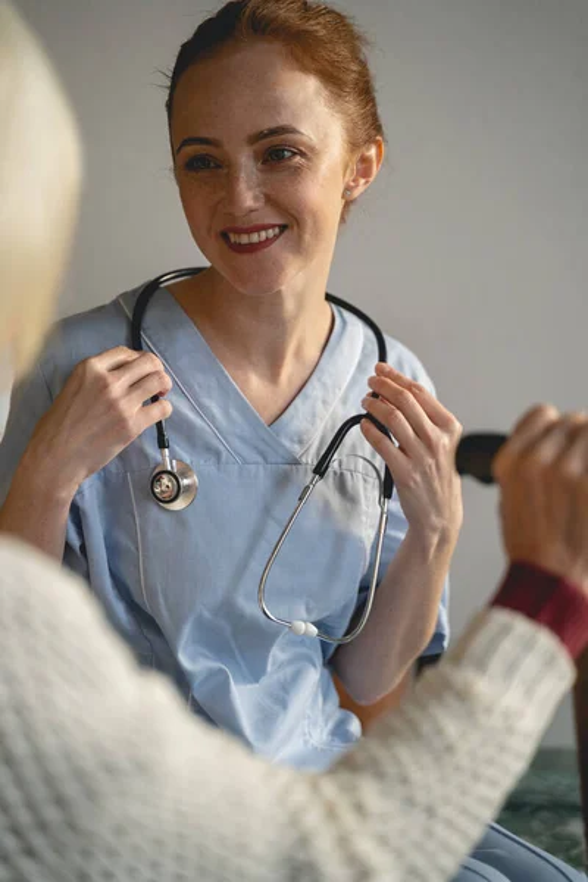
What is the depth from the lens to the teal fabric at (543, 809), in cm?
177.6
